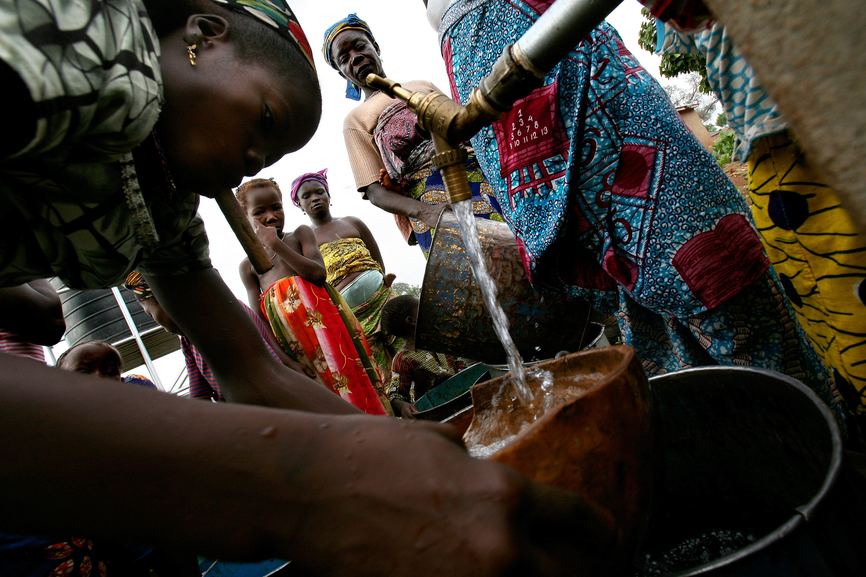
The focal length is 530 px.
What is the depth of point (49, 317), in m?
1.109
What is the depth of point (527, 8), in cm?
80.4
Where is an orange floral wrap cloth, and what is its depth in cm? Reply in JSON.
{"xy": [324, 340], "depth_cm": 160.9}
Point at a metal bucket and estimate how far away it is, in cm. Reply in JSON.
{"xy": [468, 310], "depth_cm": 114.5}
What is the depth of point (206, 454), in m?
0.395
